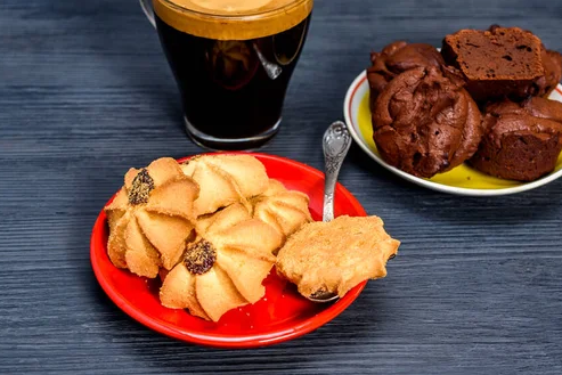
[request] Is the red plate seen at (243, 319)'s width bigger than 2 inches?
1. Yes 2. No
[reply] 1.
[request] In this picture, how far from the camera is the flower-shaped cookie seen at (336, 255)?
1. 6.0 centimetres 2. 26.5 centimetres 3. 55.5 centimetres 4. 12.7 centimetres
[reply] 3.
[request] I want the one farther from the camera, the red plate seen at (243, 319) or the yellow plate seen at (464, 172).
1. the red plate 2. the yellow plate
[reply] 2.
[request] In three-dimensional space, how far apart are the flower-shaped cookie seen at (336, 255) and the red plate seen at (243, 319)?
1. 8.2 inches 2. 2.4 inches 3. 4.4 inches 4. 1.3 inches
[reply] 2.
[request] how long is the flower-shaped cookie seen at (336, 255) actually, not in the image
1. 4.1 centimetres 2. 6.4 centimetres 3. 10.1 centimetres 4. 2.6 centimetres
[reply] 2.
